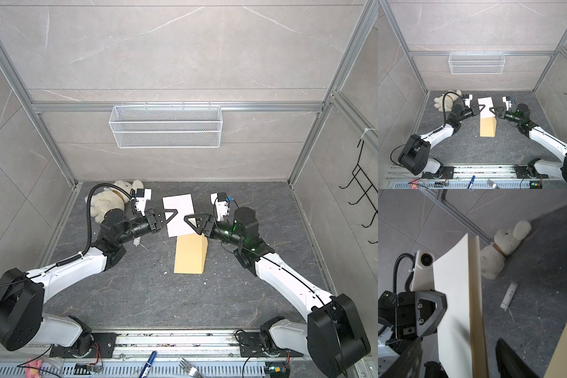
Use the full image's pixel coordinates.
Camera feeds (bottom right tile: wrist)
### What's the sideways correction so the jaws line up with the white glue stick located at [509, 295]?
right by 18.4 cm

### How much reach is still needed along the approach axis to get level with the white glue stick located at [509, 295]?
26.3 cm

